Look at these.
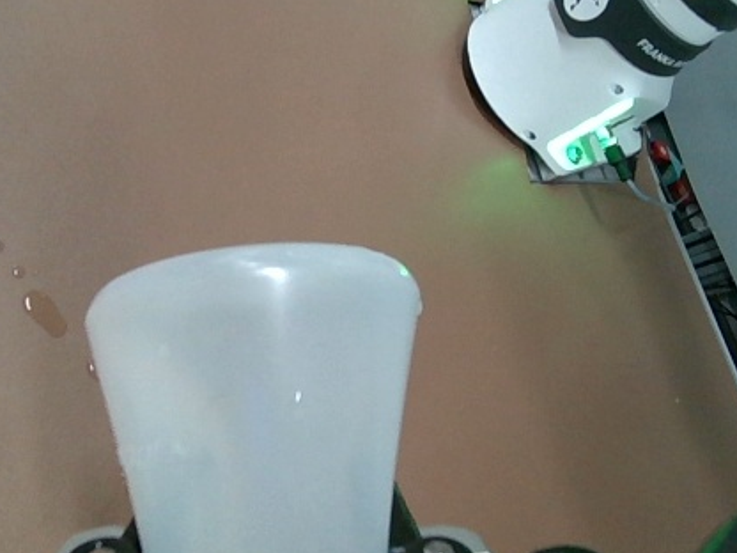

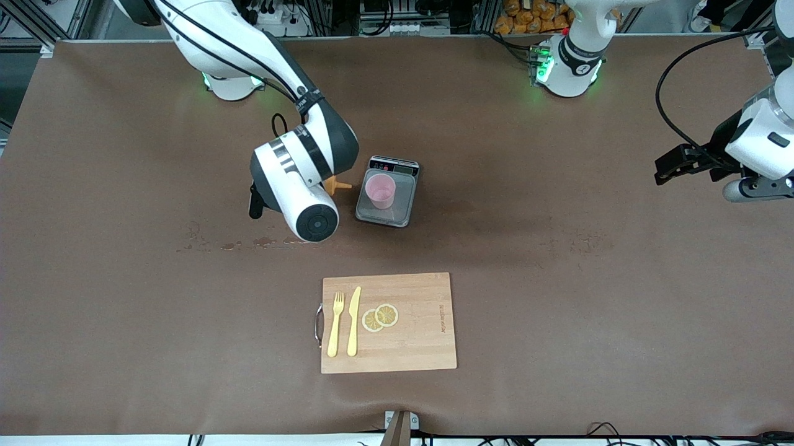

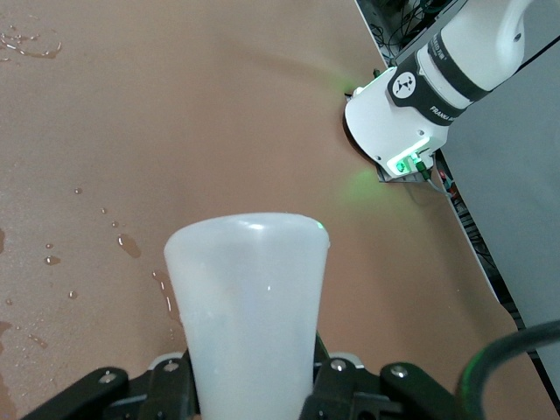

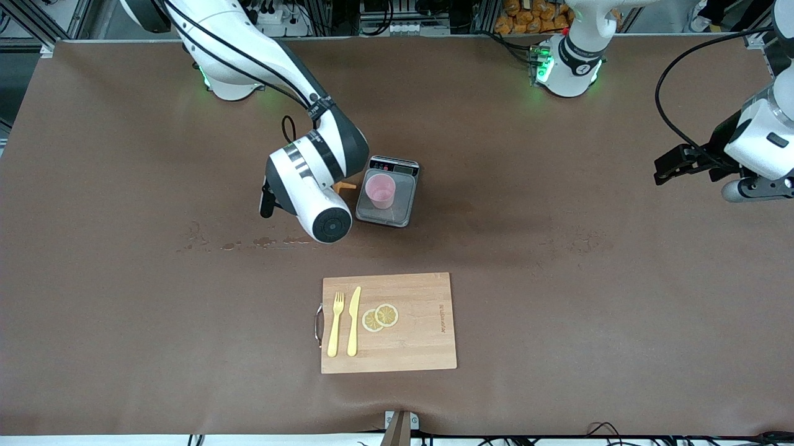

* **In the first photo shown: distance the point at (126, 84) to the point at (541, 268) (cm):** 35
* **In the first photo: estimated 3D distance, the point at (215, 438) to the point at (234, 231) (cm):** 29
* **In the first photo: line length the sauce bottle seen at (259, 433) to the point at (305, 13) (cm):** 44
